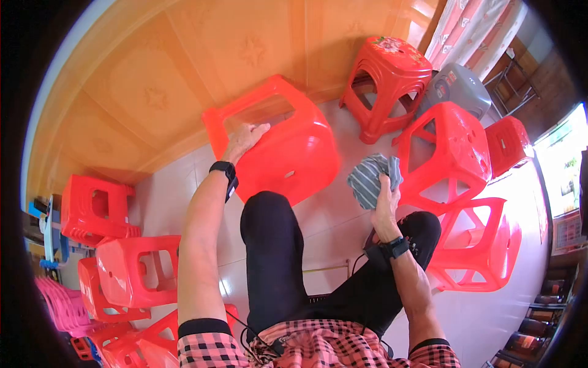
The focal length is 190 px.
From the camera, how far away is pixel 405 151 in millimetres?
775

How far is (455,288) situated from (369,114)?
94.6 centimetres

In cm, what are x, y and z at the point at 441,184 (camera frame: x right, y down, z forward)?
(75.9, -4.1, 87.9)

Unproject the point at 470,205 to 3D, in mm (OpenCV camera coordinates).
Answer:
(661, 53, 553)

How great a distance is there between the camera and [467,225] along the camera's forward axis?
788mm

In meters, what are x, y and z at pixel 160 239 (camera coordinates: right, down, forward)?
(-0.493, 0.157, 0.475)

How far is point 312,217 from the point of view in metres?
0.856

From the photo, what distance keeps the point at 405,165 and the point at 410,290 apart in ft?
1.919

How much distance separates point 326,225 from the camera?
831 millimetres

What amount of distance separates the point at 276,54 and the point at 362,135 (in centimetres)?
57.7

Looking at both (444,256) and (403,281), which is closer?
(403,281)

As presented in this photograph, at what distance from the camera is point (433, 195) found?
950 mm

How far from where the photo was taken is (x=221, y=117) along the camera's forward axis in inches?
23.24

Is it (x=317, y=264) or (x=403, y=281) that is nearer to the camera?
(x=403, y=281)

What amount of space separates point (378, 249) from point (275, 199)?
24.7 cm

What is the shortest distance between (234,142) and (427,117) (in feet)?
2.421

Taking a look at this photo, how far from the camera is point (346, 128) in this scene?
1036 millimetres

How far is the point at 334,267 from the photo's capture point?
776 mm

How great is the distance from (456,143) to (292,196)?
1.887 ft

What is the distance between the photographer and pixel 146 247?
438mm
